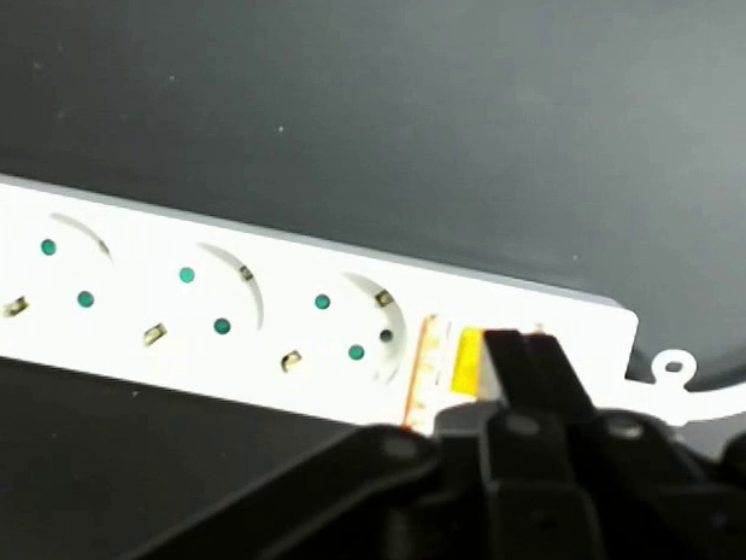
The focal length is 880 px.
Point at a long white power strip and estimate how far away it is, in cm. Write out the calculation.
Position in the image: (122, 290)
Endpoints: (81, 371), (115, 198)
Size in the image = √((115 - 81)² + (371 - 198)²) = 176 px
True size ≈ 5.5 cm
Depth = focal length × true size / size in the image = 880 × 5.5 / 176 = 27.5 cm
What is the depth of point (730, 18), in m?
0.288
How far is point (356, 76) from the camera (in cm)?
28.6
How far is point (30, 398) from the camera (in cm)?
29.9
